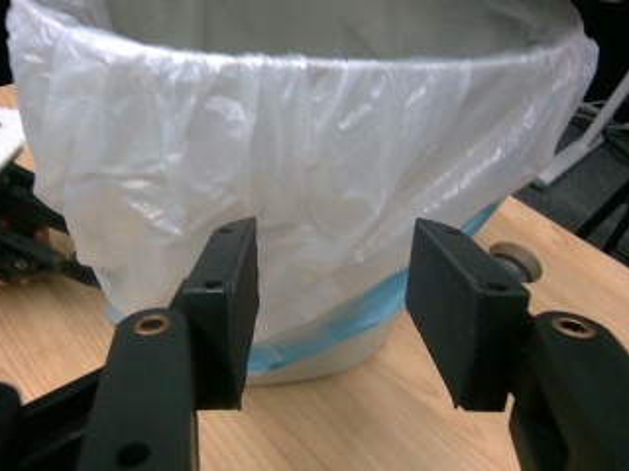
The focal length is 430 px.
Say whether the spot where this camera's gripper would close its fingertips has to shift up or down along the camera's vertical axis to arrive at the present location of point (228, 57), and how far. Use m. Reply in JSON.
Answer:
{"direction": "up", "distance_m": 0.053}

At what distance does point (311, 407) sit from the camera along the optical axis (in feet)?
0.966

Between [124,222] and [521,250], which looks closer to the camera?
[124,222]

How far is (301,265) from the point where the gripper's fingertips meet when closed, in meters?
0.055

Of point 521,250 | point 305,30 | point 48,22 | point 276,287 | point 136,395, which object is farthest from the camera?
point 521,250

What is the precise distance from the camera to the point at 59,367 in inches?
11.27

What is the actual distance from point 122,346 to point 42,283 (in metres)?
0.326

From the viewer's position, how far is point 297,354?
222 mm

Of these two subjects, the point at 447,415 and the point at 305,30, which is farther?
the point at 447,415

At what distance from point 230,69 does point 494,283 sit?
8.2 centimetres

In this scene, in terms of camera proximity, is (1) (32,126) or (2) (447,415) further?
(2) (447,415)

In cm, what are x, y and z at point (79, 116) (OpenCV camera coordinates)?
(-6.7, -3.4, 11.8)

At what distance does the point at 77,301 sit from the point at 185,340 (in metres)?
0.308

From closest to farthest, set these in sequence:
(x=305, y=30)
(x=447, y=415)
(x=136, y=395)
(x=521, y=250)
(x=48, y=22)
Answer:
(x=136, y=395) → (x=48, y=22) → (x=305, y=30) → (x=447, y=415) → (x=521, y=250)

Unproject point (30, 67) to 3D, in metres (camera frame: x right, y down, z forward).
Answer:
(-0.079, -0.047, 0.114)

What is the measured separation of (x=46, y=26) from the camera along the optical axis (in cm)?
11.2

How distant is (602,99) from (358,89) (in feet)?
6.283

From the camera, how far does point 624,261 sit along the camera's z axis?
1.160m

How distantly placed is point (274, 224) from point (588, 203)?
1.542 meters

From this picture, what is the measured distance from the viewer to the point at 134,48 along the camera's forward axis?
0.356 ft

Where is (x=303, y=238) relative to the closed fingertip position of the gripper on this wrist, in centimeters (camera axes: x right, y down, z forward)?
(-0.7, -0.5, 4.3)

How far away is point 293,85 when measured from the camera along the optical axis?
115mm

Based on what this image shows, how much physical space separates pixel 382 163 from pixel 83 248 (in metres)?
0.123

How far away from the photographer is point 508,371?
0.077 m

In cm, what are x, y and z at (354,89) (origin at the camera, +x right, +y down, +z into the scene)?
(1.1, -4.0, 11.9)

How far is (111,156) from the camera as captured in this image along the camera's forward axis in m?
0.123

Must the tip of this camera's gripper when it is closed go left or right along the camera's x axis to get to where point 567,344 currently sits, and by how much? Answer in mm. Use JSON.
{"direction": "right", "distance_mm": 35}
